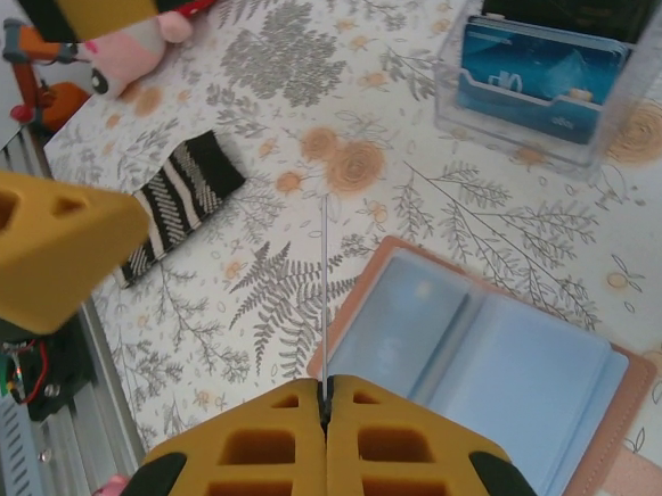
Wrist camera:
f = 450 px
Q1. Looking at this photo, what's the depth of the spot at pixel <235, 421>?
A1. 7.3 cm.

Q2. Work out how far the spot at pixel <640, 46> is from the camera's viewpoint.
A2. 22.0 cm.

Q3. between the spot at pixel <501, 355> and the spot at pixel <255, 192> which is further from camera
A3. The spot at pixel <255, 192>.

Q4. How far does the camera sit from the spot at pixel <651, 407>?
A4. 21.2 cm.

Q5. Camera-to-spot at pixel <590, 104> range?
A5. 22.6 cm.

Q6. From the camera, how far is the spot at pixel <650, 212>?
A6. 23.9 cm.

